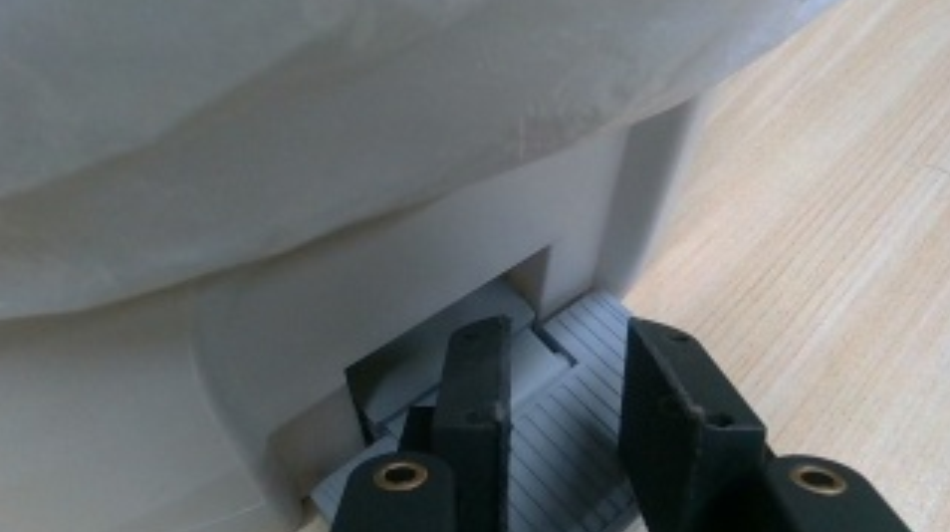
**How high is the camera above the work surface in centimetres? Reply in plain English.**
The camera is at 11.3 centimeters.

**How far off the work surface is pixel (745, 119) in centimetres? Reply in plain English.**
Its height is 0.0 centimeters.

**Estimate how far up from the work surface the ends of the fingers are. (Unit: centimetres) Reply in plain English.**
The tips are 1.8 centimeters up.

